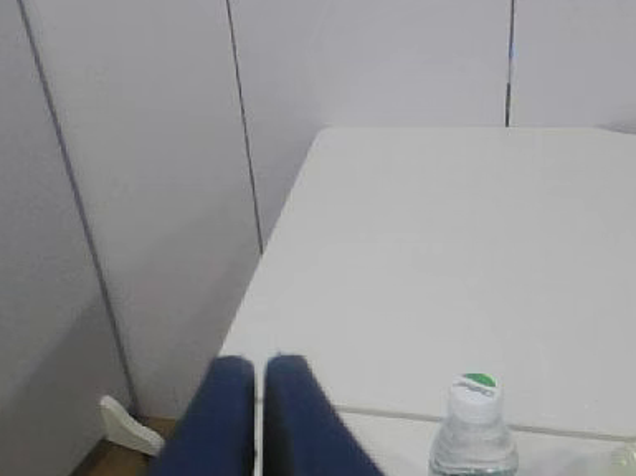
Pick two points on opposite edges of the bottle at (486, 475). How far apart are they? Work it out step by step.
Actual size ≈ 5.4 cm
Edges: (430, 475), (517, 475)
Size in the image = 517 − 430 = 87 px
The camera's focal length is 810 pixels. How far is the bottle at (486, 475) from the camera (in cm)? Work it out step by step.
Distance from the camera = focal length × actual size / size in the image = 810 × 5.4 / 87 = 50.3 cm
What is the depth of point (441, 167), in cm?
110.4
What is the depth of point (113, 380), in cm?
166.0
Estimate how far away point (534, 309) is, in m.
0.830
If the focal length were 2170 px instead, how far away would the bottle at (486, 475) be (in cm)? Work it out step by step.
Distance from the camera = focal length × actual size / size in the image = 2170 × 5.4 / 87 = 134.7 cm
